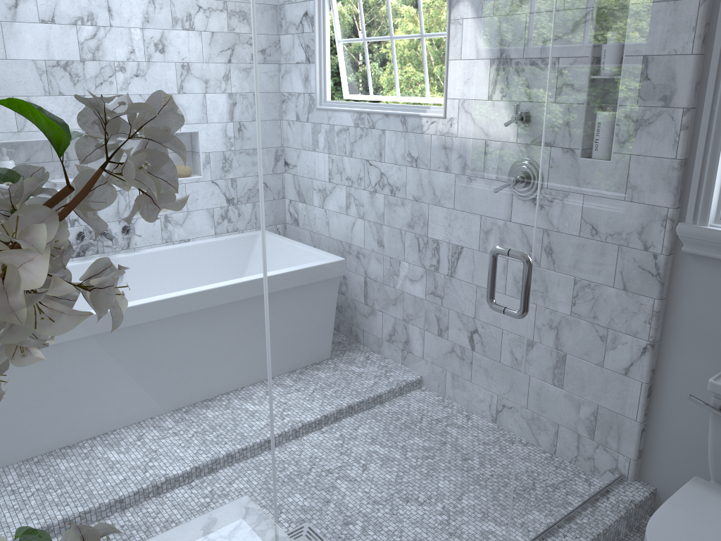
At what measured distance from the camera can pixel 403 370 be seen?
4080mm

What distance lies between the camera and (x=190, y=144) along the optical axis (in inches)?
201

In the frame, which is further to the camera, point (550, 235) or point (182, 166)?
point (182, 166)

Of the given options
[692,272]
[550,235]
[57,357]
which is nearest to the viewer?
[692,272]

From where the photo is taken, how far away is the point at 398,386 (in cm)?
391

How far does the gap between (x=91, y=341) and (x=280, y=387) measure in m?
1.20

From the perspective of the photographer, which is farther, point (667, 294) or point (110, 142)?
point (110, 142)

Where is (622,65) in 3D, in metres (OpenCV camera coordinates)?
(1.87, -1.47, 4.46)

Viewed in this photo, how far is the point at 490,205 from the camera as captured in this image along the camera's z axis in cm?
422

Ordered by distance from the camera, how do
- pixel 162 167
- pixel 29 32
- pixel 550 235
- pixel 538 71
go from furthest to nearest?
pixel 29 32, pixel 538 71, pixel 550 235, pixel 162 167

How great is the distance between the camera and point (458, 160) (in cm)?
439

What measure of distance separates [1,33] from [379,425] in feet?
13.2

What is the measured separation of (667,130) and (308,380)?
3082 millimetres

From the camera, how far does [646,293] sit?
4.26 meters

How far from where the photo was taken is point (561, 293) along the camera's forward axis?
4.01m

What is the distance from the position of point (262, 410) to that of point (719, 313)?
250cm

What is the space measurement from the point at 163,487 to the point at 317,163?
271 centimetres

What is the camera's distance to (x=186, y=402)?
151 inches

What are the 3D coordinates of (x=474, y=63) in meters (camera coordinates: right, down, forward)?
(0.84, -1.52, 4.57)

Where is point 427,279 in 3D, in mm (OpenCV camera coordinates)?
(451, 59, 4190)

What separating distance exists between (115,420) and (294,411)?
109 cm

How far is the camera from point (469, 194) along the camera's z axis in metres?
4.28

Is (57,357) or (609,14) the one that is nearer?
(57,357)
